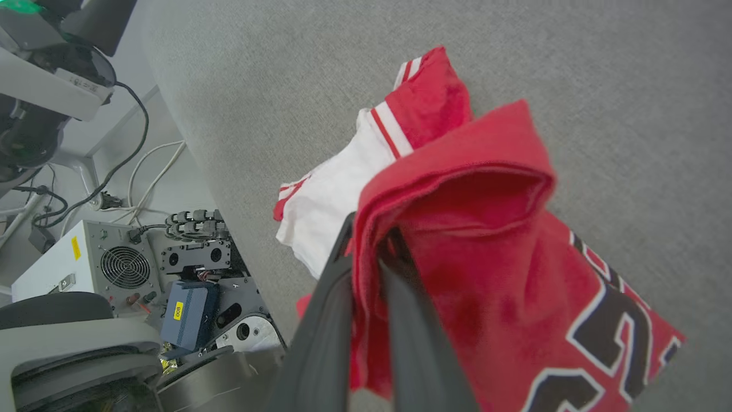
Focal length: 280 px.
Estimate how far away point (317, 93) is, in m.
0.247
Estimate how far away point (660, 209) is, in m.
0.149
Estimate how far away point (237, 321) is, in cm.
46.9
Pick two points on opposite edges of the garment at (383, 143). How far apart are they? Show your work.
Real size ≈ 17.8 cm
Edges: (287, 245), (454, 71)
Apparent size = √((454 − 287)² + (245 − 71)²) = 241 px
